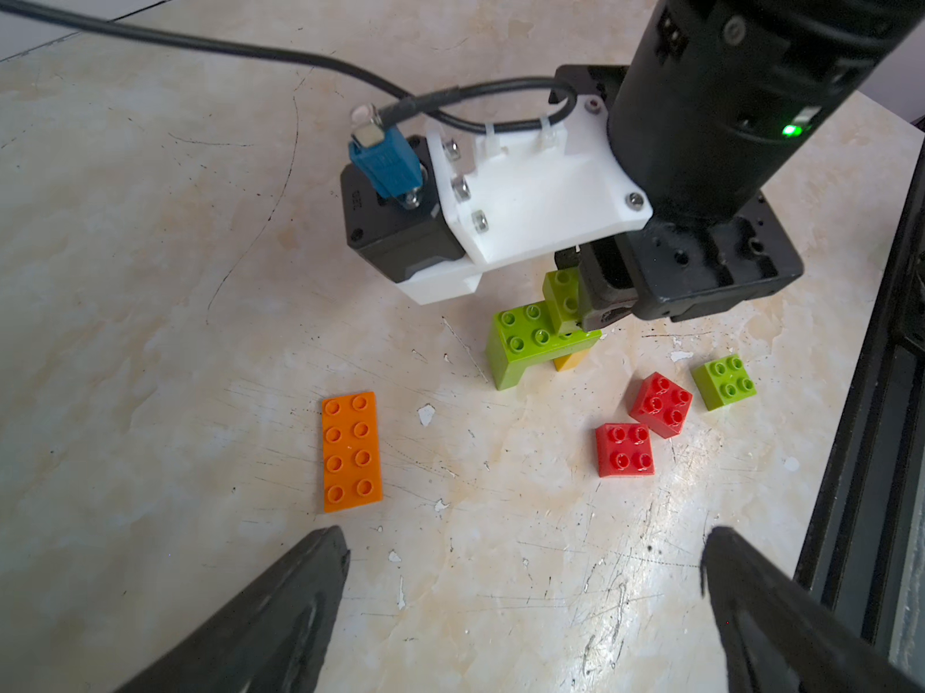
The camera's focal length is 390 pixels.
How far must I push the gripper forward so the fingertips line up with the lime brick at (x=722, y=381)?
Approx. 18.1 centimeters.

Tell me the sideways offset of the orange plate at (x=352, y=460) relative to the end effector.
Something like 10.0 centimeters left.

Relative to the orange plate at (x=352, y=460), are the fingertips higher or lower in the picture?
In the picture, the fingertips appear lower than the orange plate at (x=352, y=460).

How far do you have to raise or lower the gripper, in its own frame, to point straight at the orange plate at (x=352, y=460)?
Go 8.4 centimeters down.

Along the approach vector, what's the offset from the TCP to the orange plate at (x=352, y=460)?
Approx. 11.5 centimeters.

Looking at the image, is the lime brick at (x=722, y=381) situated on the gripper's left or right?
Right for the lime brick at (x=722, y=381).

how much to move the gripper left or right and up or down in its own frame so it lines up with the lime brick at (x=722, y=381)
The gripper should go 15.4 centimeters right and 7.5 centimeters down.

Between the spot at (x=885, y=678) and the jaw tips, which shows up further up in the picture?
In the picture, the jaw tips appear further up.

